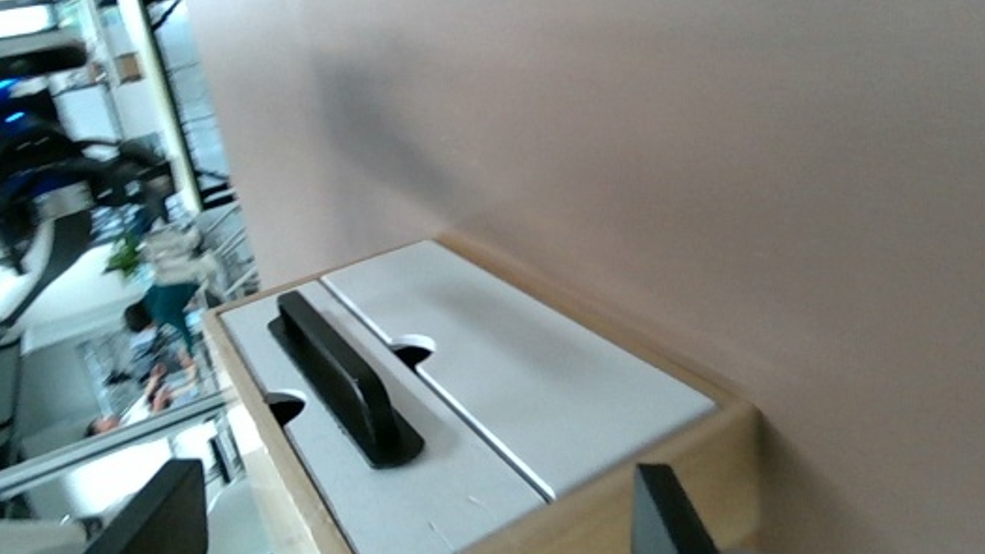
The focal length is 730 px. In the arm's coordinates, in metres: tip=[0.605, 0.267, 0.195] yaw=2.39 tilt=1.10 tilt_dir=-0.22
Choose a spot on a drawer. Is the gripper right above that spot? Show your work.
Drawer: at (366, 509)
Going straight down, the gripper lands at: (931, 221)
Error right in the picture ≈ -0.096 m
Error up in the picture ≈ -0.143 m
Picture right, in the arm's axes = (cos(yaw), sin(yaw)) = (cos(2.39), sin(2.39)) = (-0.731, 0.683)
Picture up, in the arm's axes = (-sin(yaw), cos(yaw)) = (-0.683, -0.731)
Move = error right × picture right + error up × picture up = -0.096 × (-0.731, 0.683) + (-0.143) × (-0.683, -0.731) = (0.168, 0.039) m
Target = tip + move = (0.605, 0.267) + (0.168, 0.039) = (0.773, 0.306) m
Length of the move = √(0.168² + 0.039²) = 0.172 m
Lined up (within 0.02 m)? 0.172 ≥ 0.02, so no
